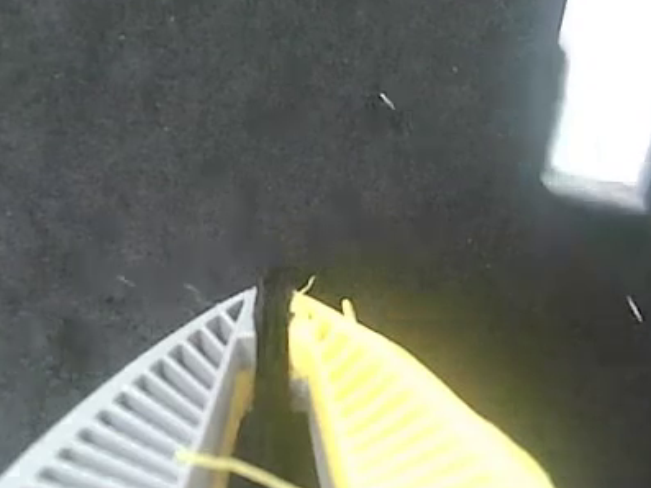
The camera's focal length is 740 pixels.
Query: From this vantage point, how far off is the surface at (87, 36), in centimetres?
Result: I'd estimate 16.5 cm.
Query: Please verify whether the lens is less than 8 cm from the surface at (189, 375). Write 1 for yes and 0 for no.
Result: 0
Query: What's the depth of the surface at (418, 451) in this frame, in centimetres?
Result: About 9.6 cm from the camera.
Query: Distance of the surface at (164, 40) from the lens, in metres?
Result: The depth is 0.163 m.
